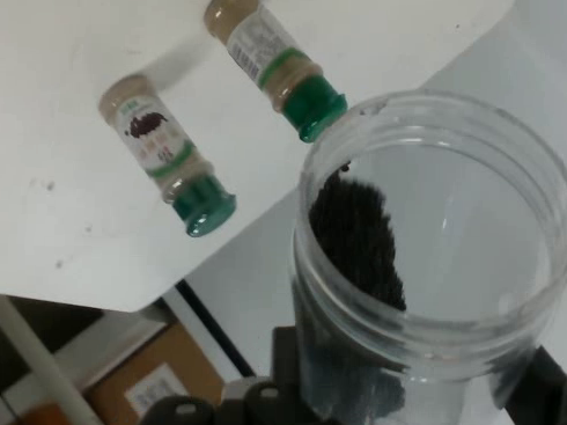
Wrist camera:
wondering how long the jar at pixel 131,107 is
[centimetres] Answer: around 10.6 cm
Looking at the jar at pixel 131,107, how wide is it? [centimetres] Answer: 3.3 cm wide.
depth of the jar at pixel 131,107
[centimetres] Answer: About 43.0 cm.
